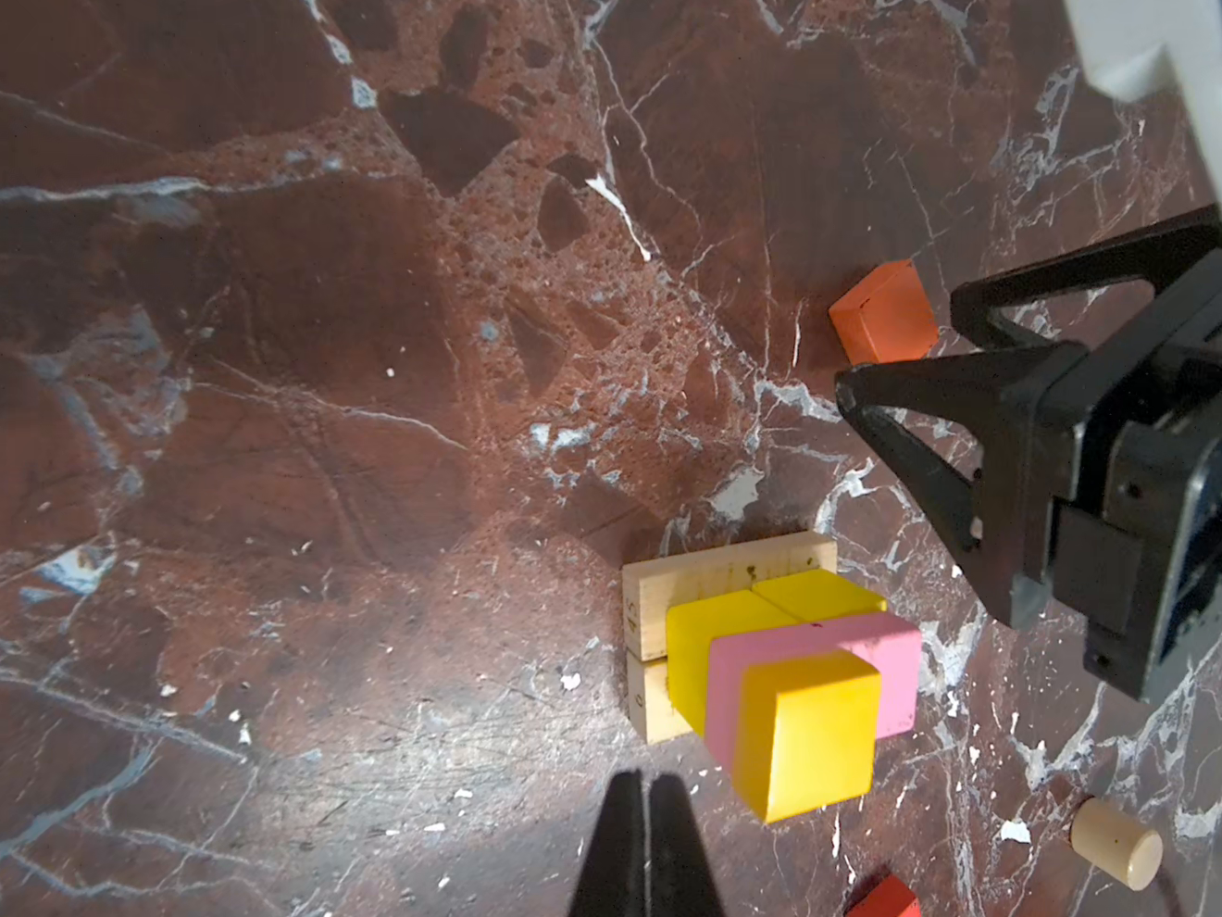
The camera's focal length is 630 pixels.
Sweeping across the image from its right edge, which of the yellow-orange cube seen at (x=804, y=747) or the tan cylinder seen at (x=1114, y=839) would the gripper draw level with first? The tan cylinder.
Which way do you tap the tan cylinder seen at (x=1114, y=839), right or left in this view, to close the gap between it and the pink brick seen at (x=879, y=638)? Left.
When painting this scene from back to front, would the pink brick seen at (x=879, y=638) be painted before the tan cylinder seen at (x=1114, y=839)? No.
After rotating the image 180 degrees, would the pink brick seen at (x=879, y=638) be shown lower than the tan cylinder seen at (x=1114, y=839)? Yes.
Assuming they are the same real size, which would fill less of this camera's frame, the pink brick seen at (x=879, y=638) or the tan cylinder seen at (x=1114, y=839)? The tan cylinder.
If the goal is to get the pink brick seen at (x=879, y=638) nearer the photo's vertical midline, should I tap its right or left side? Right.
